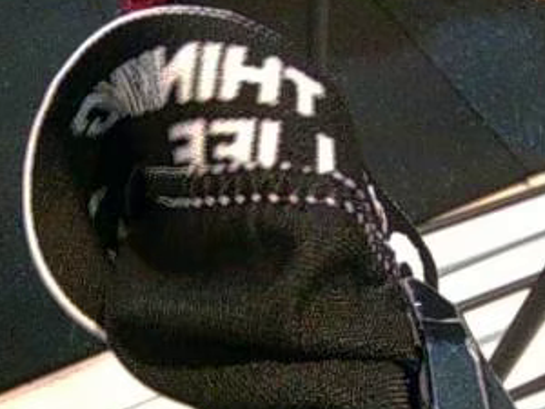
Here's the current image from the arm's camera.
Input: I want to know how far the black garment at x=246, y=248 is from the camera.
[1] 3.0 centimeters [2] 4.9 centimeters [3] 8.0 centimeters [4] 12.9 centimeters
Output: 3
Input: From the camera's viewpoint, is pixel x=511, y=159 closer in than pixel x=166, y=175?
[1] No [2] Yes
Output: 1
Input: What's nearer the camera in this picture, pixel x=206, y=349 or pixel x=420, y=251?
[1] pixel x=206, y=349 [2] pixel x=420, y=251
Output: 1
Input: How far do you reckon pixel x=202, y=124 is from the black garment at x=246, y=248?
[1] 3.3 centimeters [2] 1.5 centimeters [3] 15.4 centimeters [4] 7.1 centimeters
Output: 2
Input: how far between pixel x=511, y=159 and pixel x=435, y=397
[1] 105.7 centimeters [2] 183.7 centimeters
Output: 1
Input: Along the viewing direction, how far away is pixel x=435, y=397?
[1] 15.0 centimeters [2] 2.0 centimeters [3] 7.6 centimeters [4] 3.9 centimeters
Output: 3
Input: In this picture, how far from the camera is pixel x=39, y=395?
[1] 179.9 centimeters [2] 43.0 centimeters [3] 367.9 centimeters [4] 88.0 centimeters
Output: 4
